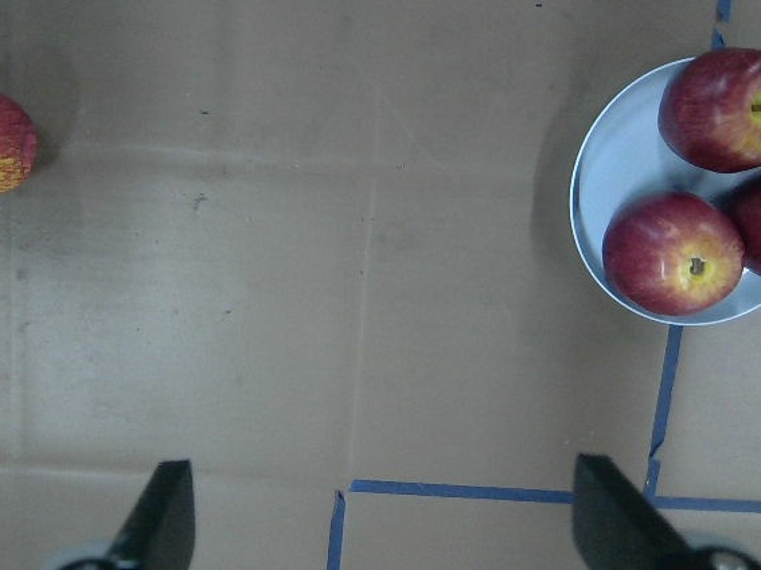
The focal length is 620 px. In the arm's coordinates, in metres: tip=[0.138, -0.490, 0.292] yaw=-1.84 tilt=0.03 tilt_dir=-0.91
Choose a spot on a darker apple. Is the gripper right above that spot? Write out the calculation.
Darker apple: at (711, 100)
Going straight down, the gripper lands at: (346, 298)
Offset right in the image ≈ 0.217 m
Offset up in the image ≈ 0.123 m
Image right, in the arm's axes = (cos(yaw), sin(yaw)) = (cos(-1.84), sin(-1.84)) = (-0.266, -0.964)
Image up, in the arm's axes = (-sin(yaw), cos(yaw)) = (0.964, -0.266)
Move = offset right × image right + offset up × image up = 0.217 × (-0.266, -0.964) + 0.123 × (0.964, -0.266) = (0.061, -0.242) m
Target = tip + move = (0.138, -0.490) + (0.061, -0.242) = (0.199, -0.732) m
Distance to move = √(0.061² + (-0.242)²) = 0.250 m
Lined up (within 0.02 m)? 0.250 ≥ 0.02, so no
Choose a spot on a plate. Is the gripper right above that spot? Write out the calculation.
Plate: at (624, 160)
Going straight down, the gripper lands at: (346, 298)
Offset right in the image ≈ 0.195 m
Offset up in the image ≈ 0.092 m
Image right, in the arm's axes = (cos(yaw), sin(yaw)) = (cos(-1.84), sin(-1.84)) = (-0.266, -0.964)
Image up, in the arm's axes = (-sin(yaw), cos(yaw)) = (0.964, -0.266)
Move = offset right × image right + offset up × image up = 0.195 × (-0.266, -0.964) + 0.092 × (0.964, -0.266) = (0.037, -0.212) m
Target = tip + move = (0.138, -0.490) + (0.037, -0.212) = (0.175, -0.702) m
Distance to move = √(0.037² + (-0.212)²) = 0.215 m
Lined up (within 0.02 m)? 0.215 ≥ 0.02, so no
